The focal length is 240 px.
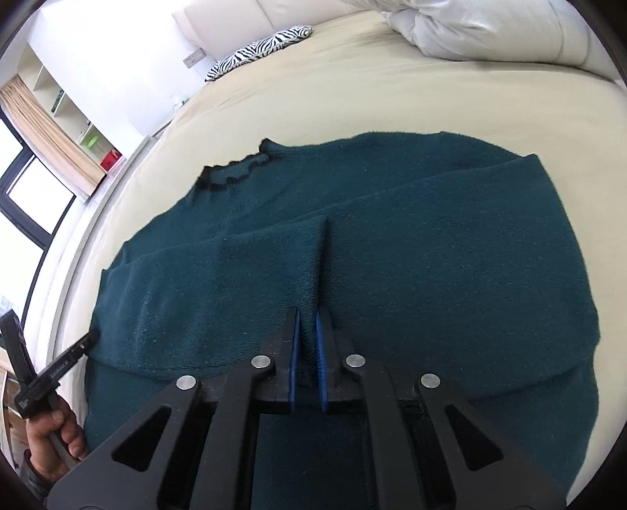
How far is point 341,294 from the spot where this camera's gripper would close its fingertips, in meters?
0.02

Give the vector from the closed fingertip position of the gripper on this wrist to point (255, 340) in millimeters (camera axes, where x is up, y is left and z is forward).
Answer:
(-14, 31, 4)

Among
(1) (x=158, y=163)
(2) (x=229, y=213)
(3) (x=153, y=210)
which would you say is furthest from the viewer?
(1) (x=158, y=163)

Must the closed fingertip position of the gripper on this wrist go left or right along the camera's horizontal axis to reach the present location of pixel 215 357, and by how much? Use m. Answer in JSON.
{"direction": "left", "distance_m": 0.059}

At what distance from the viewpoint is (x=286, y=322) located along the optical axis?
0.354 ft

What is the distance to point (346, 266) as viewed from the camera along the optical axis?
0.456 feet

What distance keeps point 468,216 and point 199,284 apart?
7.57 inches

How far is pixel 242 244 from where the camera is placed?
0.582 ft

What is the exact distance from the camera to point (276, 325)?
0.13m

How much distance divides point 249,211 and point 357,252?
0.11 meters

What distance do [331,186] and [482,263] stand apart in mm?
120

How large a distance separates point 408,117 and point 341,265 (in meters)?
0.18

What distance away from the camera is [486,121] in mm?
162

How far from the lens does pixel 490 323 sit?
0.09 m

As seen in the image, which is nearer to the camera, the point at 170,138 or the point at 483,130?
the point at 483,130

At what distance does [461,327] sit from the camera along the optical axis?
0.317 feet

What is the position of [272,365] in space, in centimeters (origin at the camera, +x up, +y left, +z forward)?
(-3.8, 1.2, 7.7)

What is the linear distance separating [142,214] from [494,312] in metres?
0.41

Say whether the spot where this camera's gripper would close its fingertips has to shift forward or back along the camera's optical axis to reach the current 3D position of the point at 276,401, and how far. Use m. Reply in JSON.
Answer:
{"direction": "back", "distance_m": 0.065}

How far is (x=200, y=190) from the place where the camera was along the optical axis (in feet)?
0.84

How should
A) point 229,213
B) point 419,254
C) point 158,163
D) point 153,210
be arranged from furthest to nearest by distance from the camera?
point 158,163, point 153,210, point 229,213, point 419,254

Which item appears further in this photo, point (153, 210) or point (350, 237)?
point (153, 210)

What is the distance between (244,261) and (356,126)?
6.81 inches

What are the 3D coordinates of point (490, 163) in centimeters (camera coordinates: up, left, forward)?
(6.8, -13.7, 13.2)

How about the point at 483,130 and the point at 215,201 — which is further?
the point at 215,201

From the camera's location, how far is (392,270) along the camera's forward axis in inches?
4.99

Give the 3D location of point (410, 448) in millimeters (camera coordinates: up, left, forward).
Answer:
(-47, -25, 41)
